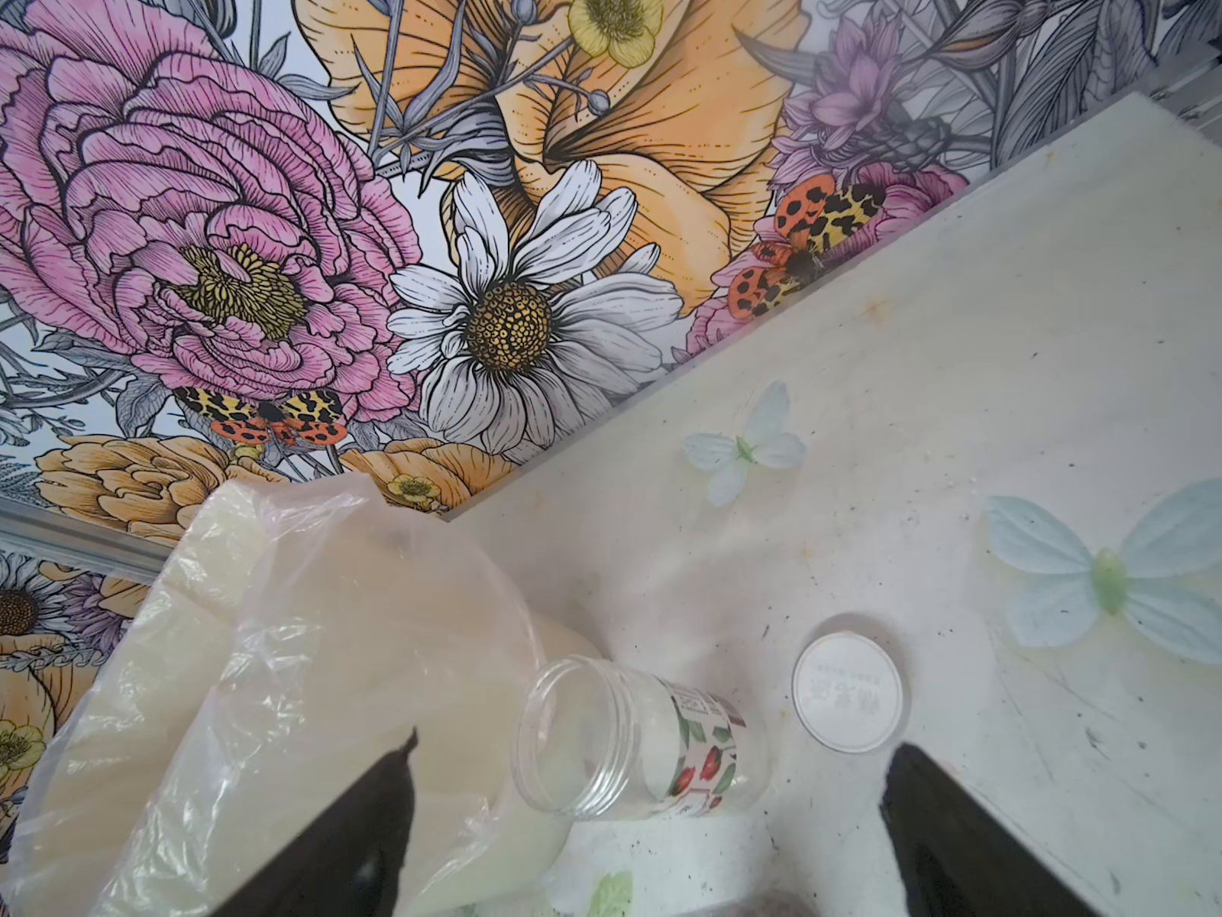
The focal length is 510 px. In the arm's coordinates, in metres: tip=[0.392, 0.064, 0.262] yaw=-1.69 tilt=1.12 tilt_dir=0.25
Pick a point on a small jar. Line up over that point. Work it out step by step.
Small jar: pixel (630, 746)
Going straight down, the gripper lands at: (930, 797)
Error right in the picture ≈ -0.089 m
Error up in the picture ≈ 0.015 m
Picture right, in the arm's axes = (cos(yaw), sin(yaw)) = (cos(-1.69), sin(-1.69)) = (-0.119, -0.993)
Picture up, in the arm's axes = (-sin(yaw), cos(yaw)) = (0.993, -0.119)
Move = error right × picture right + error up × picture up = -0.089 × (-0.119, -0.993) + 0.015 × (0.993, -0.119) = (0.025, 0.087) m
Goal = tip + move = (0.392, 0.064) + (0.025, 0.087) = (0.417, 0.151) m
Distance to move = √(0.025² + 0.087²) = 0.091 m
Lined up to begin with (within 0.02 m)? 0.091 ≥ 0.02, so no
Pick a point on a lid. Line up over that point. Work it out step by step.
Lid: pixel (849, 692)
Going straight down, the gripper lands at: (930, 797)
Error right in the picture ≈ -0.030 m
Error up in the picture ≈ 0.051 m
Picture right, in the arm's axes = (cos(yaw), sin(yaw)) = (cos(-1.69), sin(-1.69)) = (-0.119, -0.993)
Picture up, in the arm's axes = (-sin(yaw), cos(yaw)) = (0.993, -0.119)
Move = error right × picture right + error up × picture up = -0.030 × (-0.119, -0.993) + 0.051 × (0.993, -0.119) = (0.054, 0.024) m
Goal = tip + move = (0.392, 0.064) + (0.054, 0.024) = (0.446, 0.088) m
Distance to move = √(0.054² + 0.024²) = 0.059 m
Lined up to begin with (within 0.02 m)? 0.059 ≥ 0.02, so no
